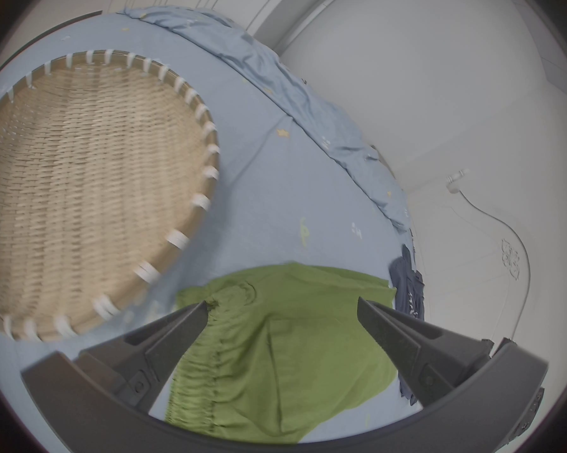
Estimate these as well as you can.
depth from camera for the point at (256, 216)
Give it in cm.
22.3 centimetres
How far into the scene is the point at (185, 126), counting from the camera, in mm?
137 millimetres
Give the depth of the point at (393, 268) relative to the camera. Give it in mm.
467 millimetres
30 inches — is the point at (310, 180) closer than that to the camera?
Yes
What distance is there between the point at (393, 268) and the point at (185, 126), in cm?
61.5 centimetres
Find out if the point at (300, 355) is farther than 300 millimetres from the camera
No
